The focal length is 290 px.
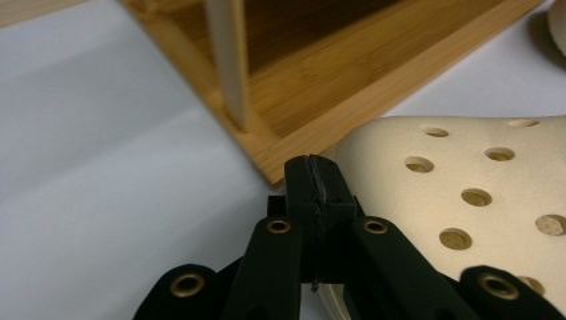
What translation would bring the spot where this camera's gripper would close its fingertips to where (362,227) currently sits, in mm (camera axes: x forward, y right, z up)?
(-42, 10, -9)

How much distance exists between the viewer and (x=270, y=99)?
0.185 metres

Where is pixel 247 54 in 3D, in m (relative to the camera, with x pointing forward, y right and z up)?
(0.205, -0.025, 0.075)

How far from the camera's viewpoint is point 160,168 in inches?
6.37

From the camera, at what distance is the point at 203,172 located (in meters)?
0.162

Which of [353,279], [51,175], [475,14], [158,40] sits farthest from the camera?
[475,14]

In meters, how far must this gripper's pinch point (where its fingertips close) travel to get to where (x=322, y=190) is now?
0.029

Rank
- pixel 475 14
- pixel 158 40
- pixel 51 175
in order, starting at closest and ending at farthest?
pixel 51 175
pixel 158 40
pixel 475 14

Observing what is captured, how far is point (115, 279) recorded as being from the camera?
134 mm

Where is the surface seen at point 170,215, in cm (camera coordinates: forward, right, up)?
(14.9, -5.8, -2.9)

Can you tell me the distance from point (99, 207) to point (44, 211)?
2.7 cm

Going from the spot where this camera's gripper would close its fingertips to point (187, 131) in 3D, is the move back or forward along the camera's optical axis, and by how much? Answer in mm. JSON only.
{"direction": "forward", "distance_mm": 61}

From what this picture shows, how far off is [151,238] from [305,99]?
0.119 meters

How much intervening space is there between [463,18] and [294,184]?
0.249 m

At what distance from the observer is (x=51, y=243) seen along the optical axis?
0.140 metres

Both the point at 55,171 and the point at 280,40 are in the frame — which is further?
the point at 280,40

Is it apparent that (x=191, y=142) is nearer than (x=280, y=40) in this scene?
Yes

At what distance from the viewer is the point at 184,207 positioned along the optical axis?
0.152 metres

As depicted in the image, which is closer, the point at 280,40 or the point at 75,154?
the point at 75,154

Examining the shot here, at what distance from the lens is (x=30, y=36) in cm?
20.8

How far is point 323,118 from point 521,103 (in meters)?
0.146

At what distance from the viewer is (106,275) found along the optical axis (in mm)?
134

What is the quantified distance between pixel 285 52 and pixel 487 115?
0.145 metres

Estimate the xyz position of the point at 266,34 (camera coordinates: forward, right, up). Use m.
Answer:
(0.216, -0.013, 0.094)

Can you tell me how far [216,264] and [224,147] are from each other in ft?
0.216

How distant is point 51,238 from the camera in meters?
0.141

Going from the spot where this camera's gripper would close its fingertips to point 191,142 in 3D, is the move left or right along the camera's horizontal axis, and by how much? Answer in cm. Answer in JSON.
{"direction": "left", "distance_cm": 6.4}
